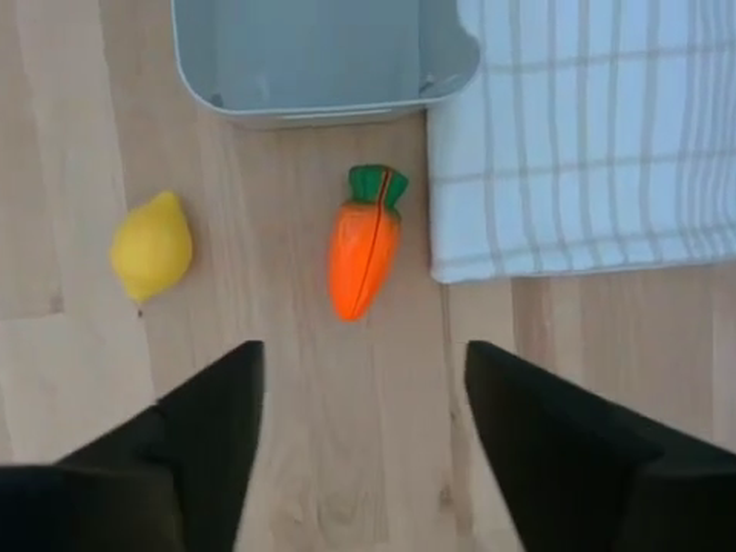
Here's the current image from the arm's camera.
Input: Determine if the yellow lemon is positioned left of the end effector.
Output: Yes.
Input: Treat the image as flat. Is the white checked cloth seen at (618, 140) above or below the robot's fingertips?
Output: Above.
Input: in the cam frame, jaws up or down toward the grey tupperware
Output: up
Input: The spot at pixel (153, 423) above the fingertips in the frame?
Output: No.
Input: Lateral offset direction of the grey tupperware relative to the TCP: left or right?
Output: left
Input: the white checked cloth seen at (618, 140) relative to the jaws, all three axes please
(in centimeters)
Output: 16.8 right; 3.4 up; 21.6 forward
